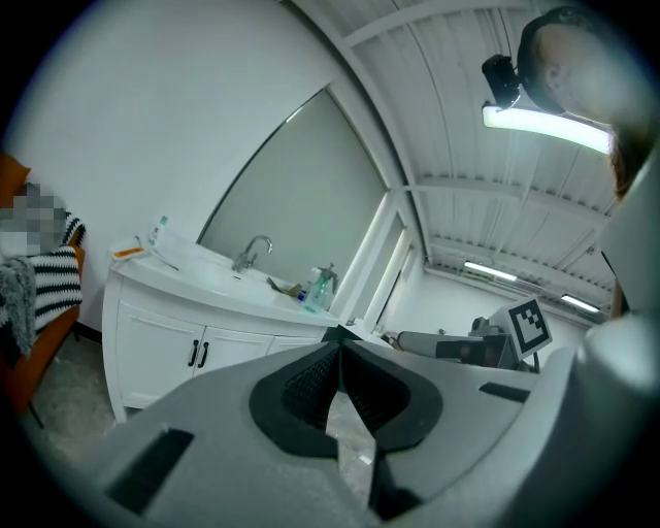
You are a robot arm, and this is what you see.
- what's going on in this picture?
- it's a wide, fisheye view past a grey gripper toward a white bathroom-style vanity with a mirror, with an orange chair on the left and a person's head at the upper right.
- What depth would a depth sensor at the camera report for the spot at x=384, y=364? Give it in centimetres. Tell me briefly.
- 7.3 cm or so.
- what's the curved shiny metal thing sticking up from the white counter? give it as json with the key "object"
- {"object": "faucet"}
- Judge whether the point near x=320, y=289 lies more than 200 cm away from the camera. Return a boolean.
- False
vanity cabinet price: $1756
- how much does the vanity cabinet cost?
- $1756
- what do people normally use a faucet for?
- it's used to turn water on and off, like for washing hands.
